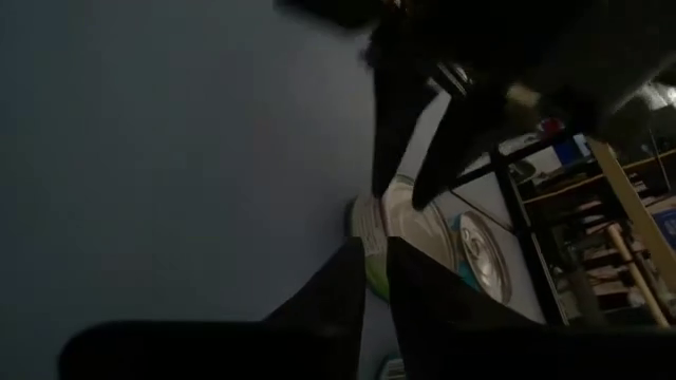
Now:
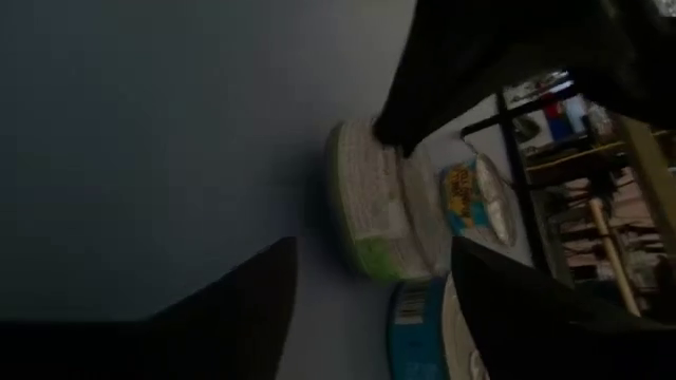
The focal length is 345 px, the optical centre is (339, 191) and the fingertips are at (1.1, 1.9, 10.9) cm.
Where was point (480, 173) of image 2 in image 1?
[463, 231]
